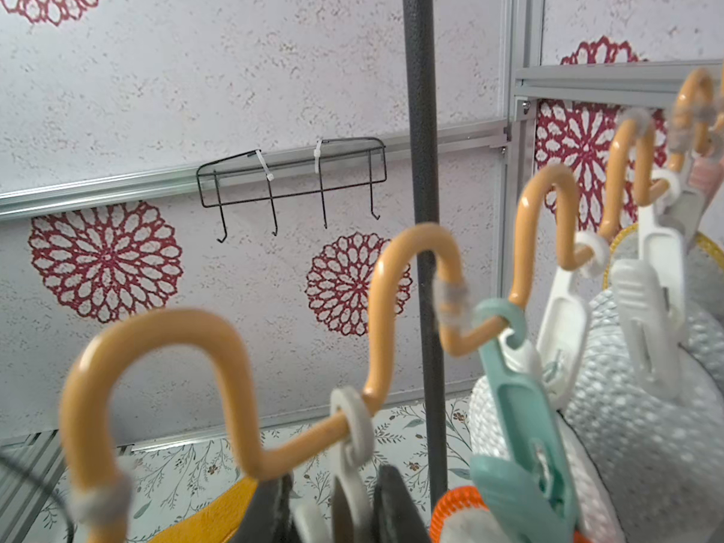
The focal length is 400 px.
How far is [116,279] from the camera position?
22.65 inches

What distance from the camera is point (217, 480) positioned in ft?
1.796

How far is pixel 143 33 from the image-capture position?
0.464 metres

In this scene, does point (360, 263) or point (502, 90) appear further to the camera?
point (360, 263)

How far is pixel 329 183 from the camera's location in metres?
0.558

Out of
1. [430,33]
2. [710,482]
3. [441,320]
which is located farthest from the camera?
[430,33]

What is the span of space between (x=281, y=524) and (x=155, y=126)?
546 mm

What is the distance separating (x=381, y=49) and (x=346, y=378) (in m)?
0.486

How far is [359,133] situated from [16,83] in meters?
0.434

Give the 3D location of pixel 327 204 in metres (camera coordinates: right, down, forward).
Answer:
(-0.053, -0.092, 0.583)

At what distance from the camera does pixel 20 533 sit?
1.634 feet

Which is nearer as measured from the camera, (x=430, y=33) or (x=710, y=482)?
(x=710, y=482)

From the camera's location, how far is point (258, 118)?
0.522 meters

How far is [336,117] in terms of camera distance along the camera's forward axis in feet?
1.772

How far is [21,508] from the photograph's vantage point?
0.527 meters

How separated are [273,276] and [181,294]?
0.473 ft

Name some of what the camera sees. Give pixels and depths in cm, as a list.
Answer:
- white clothespin (348, 508): 8.4 cm

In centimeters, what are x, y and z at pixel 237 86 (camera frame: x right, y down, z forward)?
(-16.2, -22.3, 50.4)
